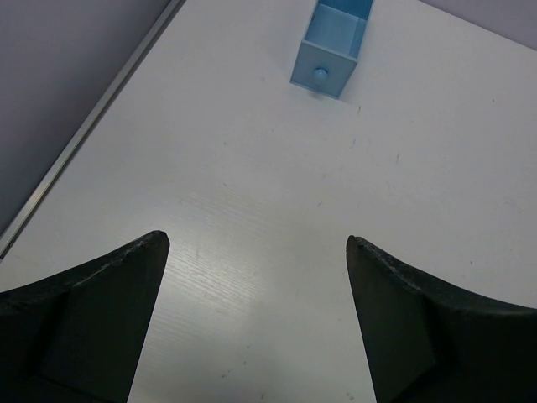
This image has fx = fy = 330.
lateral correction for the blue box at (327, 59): right
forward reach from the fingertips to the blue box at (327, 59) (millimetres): 313
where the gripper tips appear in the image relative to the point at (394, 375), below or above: above
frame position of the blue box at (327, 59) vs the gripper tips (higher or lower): higher
